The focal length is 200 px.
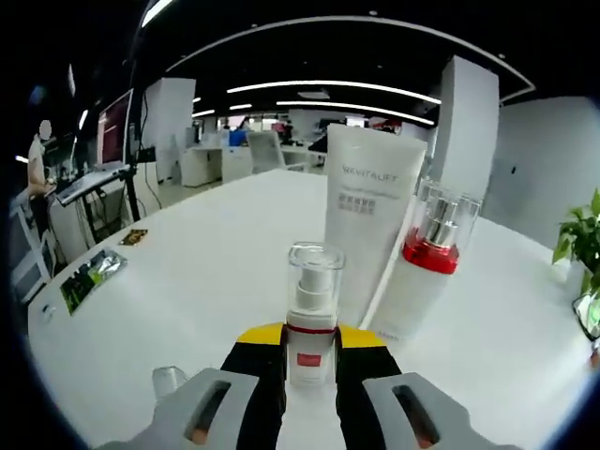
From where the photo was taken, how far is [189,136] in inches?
107.84

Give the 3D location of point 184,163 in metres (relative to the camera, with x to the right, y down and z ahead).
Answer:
(-2.197, -1.224, 2.716)

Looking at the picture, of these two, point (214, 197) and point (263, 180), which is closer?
point (214, 197)

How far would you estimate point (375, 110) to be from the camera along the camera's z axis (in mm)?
4339

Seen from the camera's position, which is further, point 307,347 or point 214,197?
point 214,197

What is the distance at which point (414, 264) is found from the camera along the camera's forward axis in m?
0.105

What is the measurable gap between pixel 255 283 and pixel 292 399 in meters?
0.155

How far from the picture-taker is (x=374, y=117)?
4484mm

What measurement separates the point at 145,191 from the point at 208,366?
1874 millimetres

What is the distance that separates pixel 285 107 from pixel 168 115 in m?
3.276

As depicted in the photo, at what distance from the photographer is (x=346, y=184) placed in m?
0.112

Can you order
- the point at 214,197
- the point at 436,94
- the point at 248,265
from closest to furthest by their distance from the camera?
1. the point at 248,265
2. the point at 214,197
3. the point at 436,94

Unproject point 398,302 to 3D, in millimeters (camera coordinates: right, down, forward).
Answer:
(55, 43, 114)

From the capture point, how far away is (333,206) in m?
0.121

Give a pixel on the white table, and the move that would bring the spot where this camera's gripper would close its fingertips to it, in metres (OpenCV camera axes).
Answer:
[206,272], offset (-0.161, -0.002, 0.122)

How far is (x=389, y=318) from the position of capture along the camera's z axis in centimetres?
12.3

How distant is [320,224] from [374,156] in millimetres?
325

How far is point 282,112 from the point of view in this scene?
4901 millimetres
